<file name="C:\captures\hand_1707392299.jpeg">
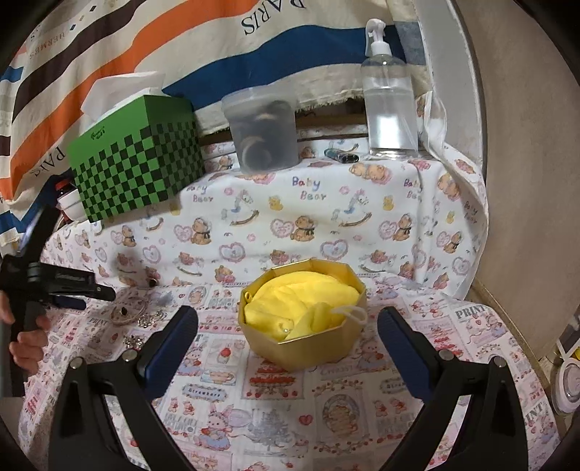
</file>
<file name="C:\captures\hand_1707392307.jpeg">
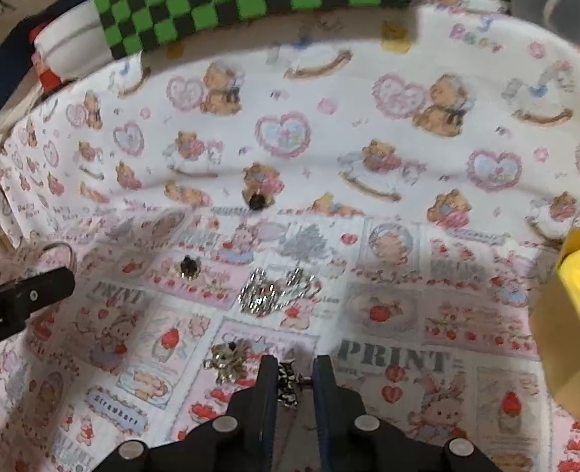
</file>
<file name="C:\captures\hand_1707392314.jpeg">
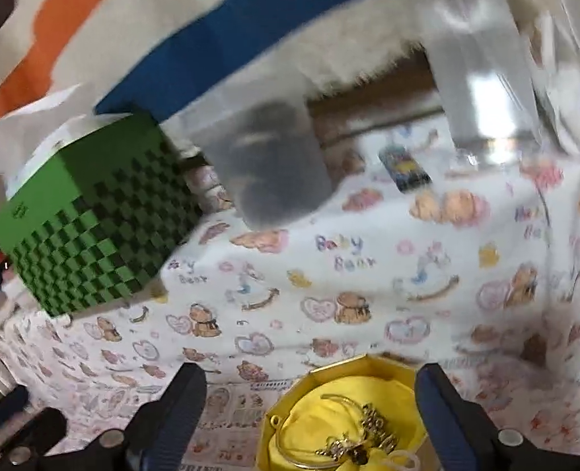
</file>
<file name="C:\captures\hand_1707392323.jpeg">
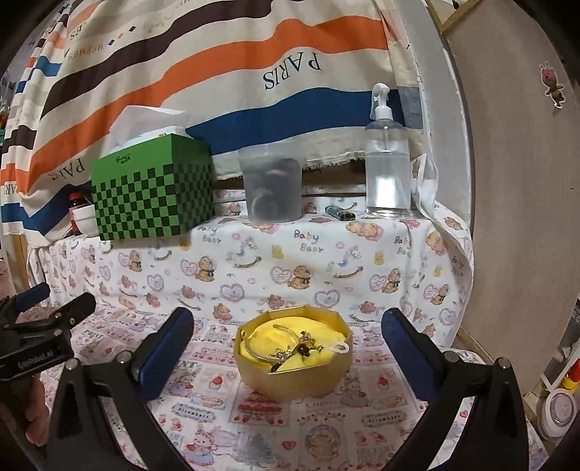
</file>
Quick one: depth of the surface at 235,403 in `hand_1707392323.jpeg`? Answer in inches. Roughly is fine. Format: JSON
{"result_in": 7}

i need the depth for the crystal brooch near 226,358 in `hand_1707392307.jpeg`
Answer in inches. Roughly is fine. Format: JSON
{"result_in": 6}

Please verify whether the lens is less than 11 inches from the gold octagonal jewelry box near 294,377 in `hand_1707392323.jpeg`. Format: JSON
{"result": true}

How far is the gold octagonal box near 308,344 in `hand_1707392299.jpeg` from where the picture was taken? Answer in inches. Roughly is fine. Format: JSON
{"result_in": 6}

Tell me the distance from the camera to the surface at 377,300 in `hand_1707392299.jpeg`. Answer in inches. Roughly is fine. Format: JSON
{"result_in": 9}

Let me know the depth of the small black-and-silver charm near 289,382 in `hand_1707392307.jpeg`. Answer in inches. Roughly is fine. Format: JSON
{"result_in": 5}

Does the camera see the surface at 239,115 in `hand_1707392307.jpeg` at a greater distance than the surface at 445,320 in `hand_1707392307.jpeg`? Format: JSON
{"result": true}

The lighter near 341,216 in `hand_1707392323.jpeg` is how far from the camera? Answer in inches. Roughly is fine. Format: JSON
{"result_in": 11}

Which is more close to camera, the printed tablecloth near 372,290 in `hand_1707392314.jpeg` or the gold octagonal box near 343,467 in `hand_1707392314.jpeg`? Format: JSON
{"result": "gold octagonal box"}

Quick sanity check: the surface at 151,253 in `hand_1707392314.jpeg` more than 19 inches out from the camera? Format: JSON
{"result": false}

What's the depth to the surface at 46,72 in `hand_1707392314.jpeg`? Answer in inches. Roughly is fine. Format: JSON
{"result_in": 12}

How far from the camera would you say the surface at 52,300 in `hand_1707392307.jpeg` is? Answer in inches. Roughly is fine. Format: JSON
{"result_in": 5}

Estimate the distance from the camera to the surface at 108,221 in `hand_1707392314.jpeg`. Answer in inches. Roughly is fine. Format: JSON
{"result_in": 10}

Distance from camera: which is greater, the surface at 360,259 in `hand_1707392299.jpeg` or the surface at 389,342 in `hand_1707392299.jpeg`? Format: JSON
{"result": "surface at 360,259 in `hand_1707392299.jpeg`"}

